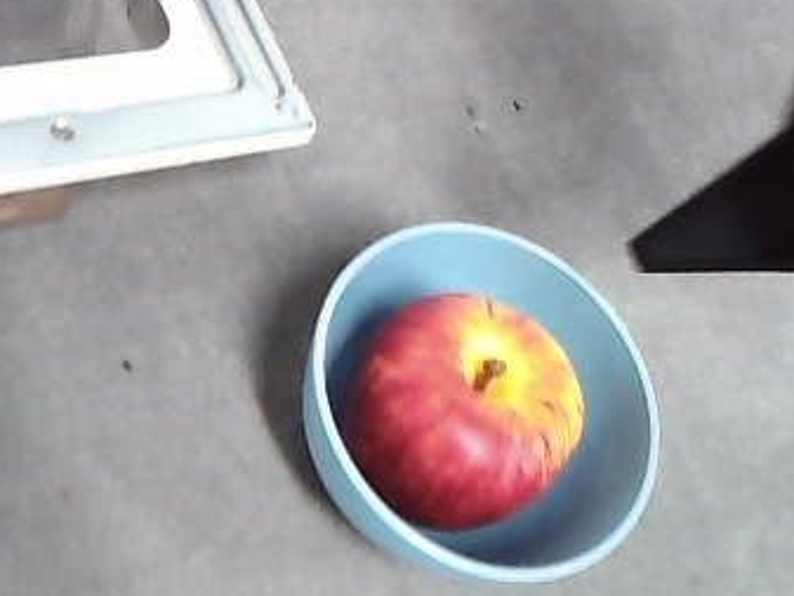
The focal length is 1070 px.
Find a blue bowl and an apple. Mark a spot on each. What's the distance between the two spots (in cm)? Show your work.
Blue bowl: pixel (587, 512), depth: about 34.3 cm
Apple: pixel (462, 406), depth: about 32.3 cm
Offset in the image plane: about 5.4 cm
Depth offset = 34.3 - 32.3 = 2.0 cm
Total distance = sqrt(offset in the image plane^2 + depth offset^2) = sqrt(5.4^2 + 2.0^2) = 5.8 cm
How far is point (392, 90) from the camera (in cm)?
43.4
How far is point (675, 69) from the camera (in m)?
0.498
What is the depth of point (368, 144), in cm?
42.0
